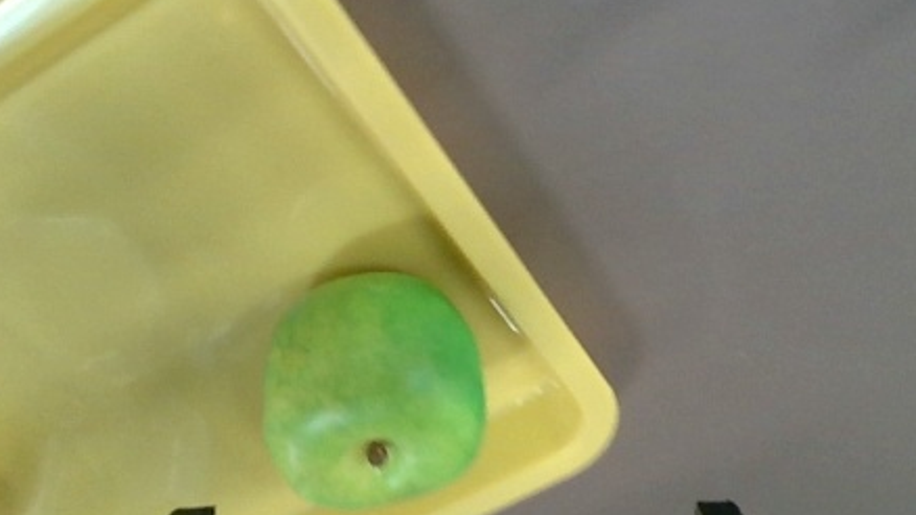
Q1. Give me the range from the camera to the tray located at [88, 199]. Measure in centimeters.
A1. 27.5

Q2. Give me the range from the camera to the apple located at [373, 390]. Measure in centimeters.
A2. 25.3

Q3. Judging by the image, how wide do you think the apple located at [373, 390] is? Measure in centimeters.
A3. 7.3

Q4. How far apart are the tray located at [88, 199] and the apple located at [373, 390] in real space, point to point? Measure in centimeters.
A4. 12.0

